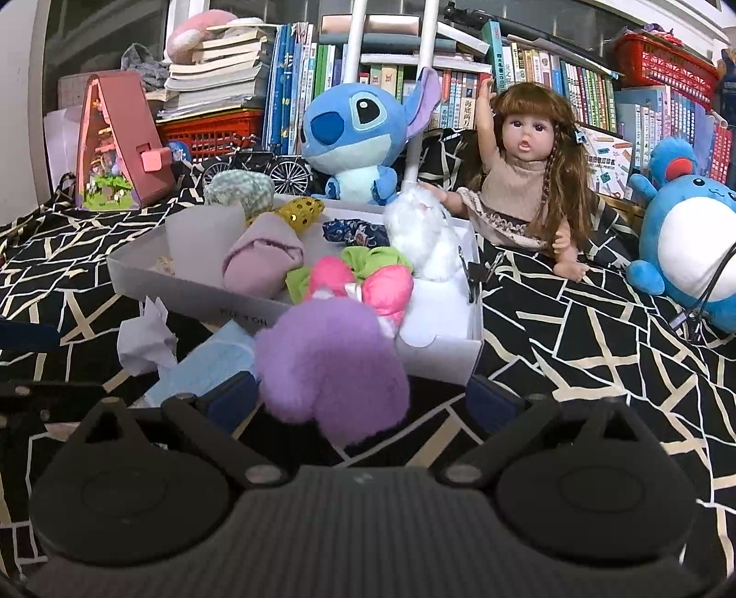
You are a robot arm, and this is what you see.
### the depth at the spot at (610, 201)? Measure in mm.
428 millimetres

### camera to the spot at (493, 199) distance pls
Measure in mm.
416 millimetres

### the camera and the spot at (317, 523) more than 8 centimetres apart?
no

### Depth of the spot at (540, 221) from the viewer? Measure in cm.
38.3 centimetres

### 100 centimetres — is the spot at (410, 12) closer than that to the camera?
yes

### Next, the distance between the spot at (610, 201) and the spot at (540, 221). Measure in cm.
18.6 centimetres

